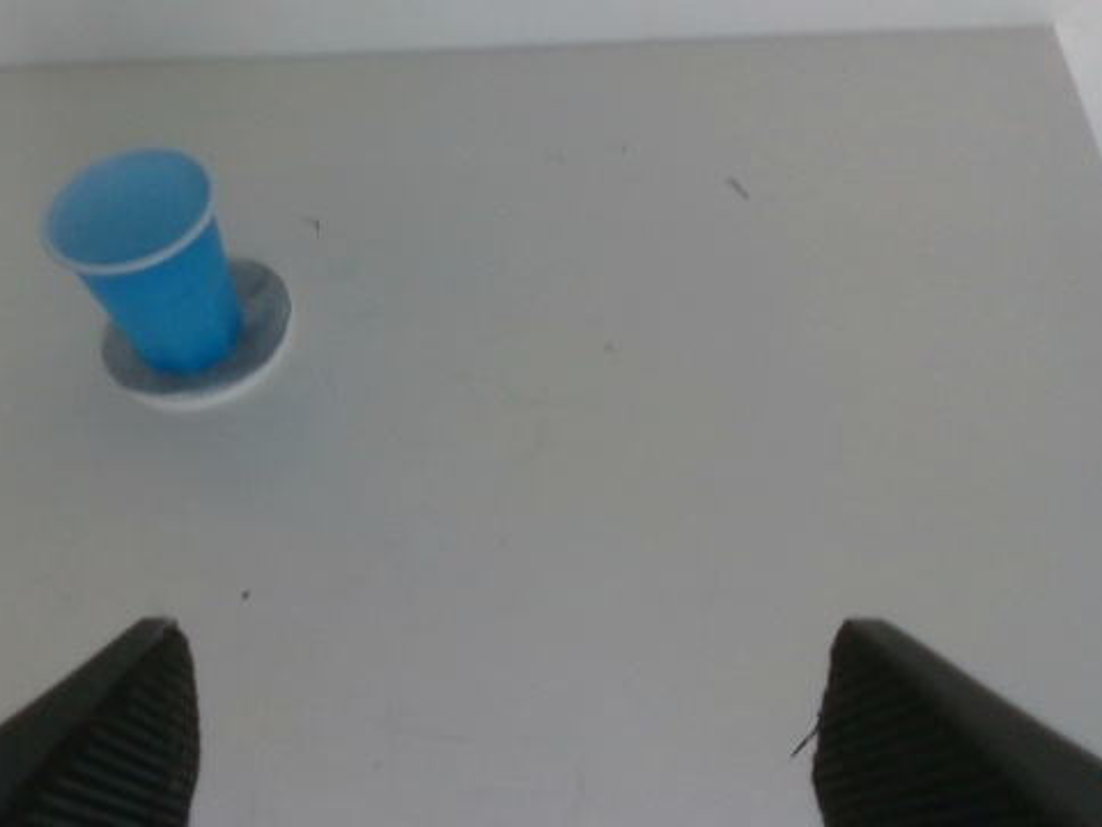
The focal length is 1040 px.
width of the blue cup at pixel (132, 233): 2.3 inches.
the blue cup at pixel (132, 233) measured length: 3.7 inches.
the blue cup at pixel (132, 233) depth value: 17.0 inches.
